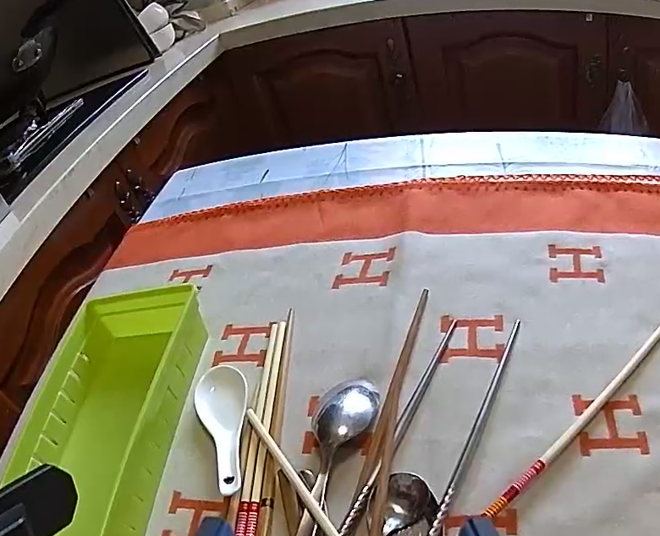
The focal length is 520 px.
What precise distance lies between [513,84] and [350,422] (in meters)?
0.801

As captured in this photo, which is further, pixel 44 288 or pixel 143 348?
pixel 44 288

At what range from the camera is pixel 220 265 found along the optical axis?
488 millimetres

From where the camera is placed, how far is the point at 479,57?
2.874 ft

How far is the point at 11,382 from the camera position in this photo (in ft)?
1.586

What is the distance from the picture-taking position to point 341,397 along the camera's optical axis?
0.333 metres

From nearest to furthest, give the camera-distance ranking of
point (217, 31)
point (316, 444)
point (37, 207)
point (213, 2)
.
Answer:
point (316, 444), point (37, 207), point (217, 31), point (213, 2)

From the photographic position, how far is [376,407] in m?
0.322

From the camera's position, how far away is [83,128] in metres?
0.694

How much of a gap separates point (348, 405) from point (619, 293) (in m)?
0.223

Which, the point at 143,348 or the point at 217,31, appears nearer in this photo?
the point at 143,348

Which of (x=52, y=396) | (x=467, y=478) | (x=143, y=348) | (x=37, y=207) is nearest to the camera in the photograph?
(x=467, y=478)

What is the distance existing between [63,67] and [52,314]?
65.5 centimetres

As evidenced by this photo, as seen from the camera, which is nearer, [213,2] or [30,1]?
[30,1]

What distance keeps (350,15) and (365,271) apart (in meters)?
0.648

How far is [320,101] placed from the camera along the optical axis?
3.284 feet

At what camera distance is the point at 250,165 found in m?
0.647

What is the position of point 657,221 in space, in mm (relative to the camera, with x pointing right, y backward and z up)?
(292, -404, 59)

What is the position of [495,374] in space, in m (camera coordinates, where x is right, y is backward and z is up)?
(0.109, -0.323, -0.067)

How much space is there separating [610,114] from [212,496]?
0.934 meters

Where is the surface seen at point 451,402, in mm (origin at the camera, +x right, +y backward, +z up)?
(78, -315, -84)

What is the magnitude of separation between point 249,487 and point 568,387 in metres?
0.214

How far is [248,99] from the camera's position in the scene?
3.377 feet
